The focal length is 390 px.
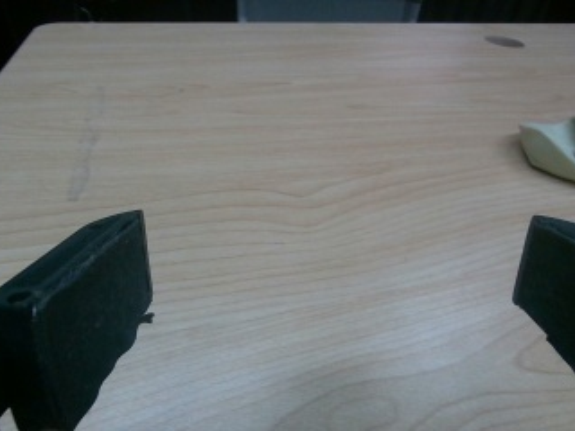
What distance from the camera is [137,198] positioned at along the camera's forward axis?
220mm

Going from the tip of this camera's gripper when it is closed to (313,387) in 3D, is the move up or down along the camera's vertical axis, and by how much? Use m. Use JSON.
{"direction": "down", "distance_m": 0.054}

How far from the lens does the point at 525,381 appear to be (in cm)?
14.1

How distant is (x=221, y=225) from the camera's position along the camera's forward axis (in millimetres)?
205

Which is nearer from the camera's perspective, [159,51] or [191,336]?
[191,336]

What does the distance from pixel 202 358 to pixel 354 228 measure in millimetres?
101

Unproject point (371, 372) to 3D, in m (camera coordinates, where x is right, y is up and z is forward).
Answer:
(0.031, -0.058, 0.143)

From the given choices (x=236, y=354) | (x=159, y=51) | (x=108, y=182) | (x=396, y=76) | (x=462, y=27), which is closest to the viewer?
(x=236, y=354)

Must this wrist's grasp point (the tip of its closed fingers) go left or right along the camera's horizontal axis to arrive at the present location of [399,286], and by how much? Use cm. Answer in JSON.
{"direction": "right", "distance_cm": 3.9}

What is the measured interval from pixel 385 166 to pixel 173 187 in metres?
0.134

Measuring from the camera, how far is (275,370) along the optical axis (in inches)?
5.64

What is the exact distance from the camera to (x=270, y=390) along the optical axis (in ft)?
0.451

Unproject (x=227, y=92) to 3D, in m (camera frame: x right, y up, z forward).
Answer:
(-0.052, 0.107, 0.340)

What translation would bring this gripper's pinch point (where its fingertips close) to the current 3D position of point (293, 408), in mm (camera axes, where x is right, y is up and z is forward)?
(-10, -58, 20)

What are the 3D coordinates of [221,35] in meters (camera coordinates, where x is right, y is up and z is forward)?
(-0.080, 0.222, 0.479)

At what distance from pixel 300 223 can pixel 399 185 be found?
7.2 cm

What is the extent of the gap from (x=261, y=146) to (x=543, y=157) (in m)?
0.188

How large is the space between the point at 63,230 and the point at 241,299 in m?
0.102

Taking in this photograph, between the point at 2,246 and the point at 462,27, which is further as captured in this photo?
the point at 462,27

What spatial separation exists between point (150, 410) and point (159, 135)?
19.4 cm

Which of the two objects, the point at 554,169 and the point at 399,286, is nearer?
the point at 399,286

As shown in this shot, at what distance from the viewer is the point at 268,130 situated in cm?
28.8

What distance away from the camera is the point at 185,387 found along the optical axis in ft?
0.452

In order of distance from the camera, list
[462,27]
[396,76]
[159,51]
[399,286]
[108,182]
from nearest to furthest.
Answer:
[399,286] → [108,182] → [396,76] → [159,51] → [462,27]

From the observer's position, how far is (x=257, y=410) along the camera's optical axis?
13.2 cm

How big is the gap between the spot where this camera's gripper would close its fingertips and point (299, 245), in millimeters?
82

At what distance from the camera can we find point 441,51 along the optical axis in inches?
18.51
